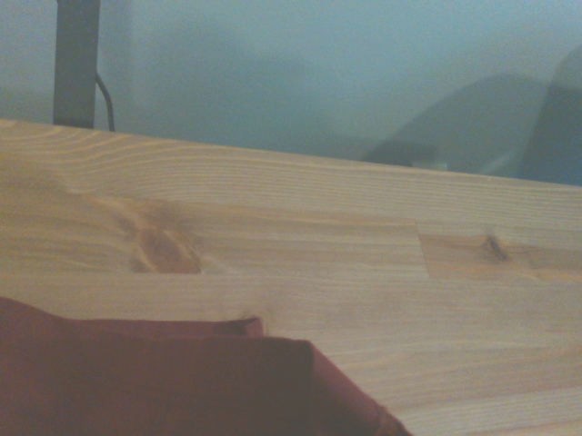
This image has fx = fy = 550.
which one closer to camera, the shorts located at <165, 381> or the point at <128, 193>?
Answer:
That's the shorts located at <165, 381>.
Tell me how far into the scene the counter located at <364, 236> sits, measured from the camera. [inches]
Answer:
That's 14.1 in.
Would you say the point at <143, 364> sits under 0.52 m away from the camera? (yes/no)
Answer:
Yes.
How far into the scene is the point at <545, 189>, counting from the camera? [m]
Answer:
The camera is 0.455 m from the point at <545, 189>.
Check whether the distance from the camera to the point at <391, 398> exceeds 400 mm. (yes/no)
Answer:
No.
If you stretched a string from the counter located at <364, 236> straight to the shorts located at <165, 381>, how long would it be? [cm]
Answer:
roughly 15.9 cm
